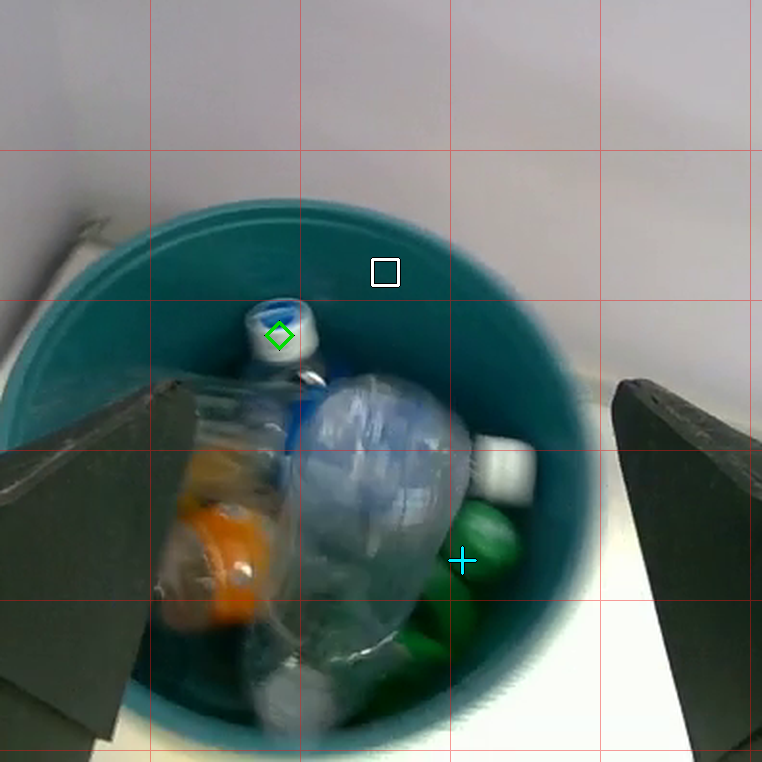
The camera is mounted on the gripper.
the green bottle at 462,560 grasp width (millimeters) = 36
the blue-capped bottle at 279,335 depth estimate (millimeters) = 413
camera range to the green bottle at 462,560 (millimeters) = 361
